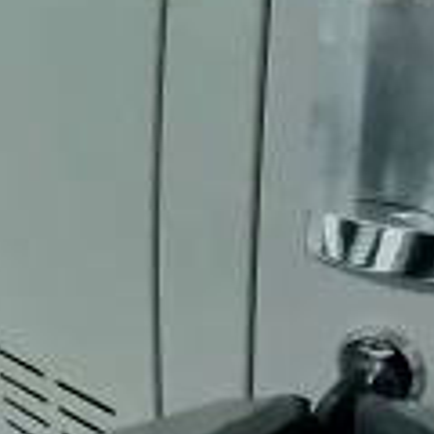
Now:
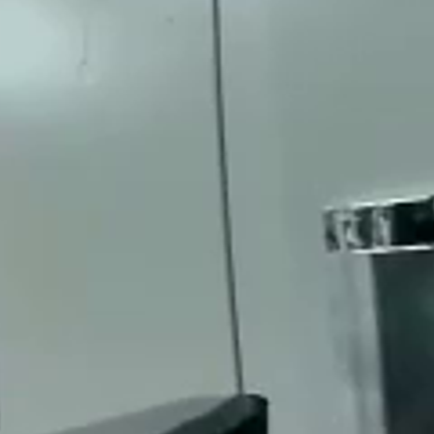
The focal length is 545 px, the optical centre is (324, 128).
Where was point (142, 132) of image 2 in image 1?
out of view
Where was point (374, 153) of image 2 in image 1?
out of view
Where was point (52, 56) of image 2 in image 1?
out of view
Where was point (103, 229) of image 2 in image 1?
out of view
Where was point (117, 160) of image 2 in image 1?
out of view
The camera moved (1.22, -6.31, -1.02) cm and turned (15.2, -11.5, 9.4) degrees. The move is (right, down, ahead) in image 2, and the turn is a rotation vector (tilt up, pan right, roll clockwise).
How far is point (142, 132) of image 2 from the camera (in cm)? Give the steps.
Same point in image 1: out of view, so can't triangulate
Depth ≈ 19.9 cm
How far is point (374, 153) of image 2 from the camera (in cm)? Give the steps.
Same point in image 1: out of view, so can't triangulate
Depth ≈ 14.0 cm
